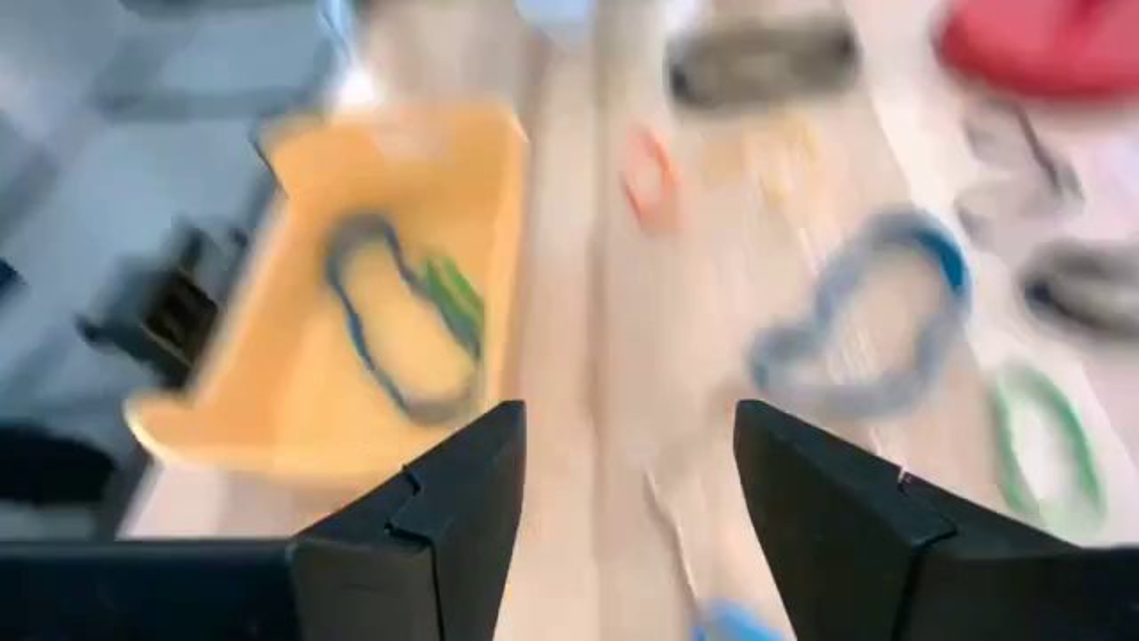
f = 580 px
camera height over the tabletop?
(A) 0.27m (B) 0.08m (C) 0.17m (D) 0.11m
(A) 0.27m
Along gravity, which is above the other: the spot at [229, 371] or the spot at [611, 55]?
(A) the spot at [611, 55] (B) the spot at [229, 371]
(B) the spot at [229, 371]
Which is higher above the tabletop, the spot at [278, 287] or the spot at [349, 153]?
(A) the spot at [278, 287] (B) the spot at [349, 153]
(B) the spot at [349, 153]
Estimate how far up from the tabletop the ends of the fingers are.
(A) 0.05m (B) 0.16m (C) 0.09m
(B) 0.16m
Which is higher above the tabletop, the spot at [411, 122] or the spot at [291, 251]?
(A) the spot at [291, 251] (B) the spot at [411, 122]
(B) the spot at [411, 122]
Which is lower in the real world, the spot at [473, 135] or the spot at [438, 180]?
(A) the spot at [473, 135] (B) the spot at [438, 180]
(B) the spot at [438, 180]
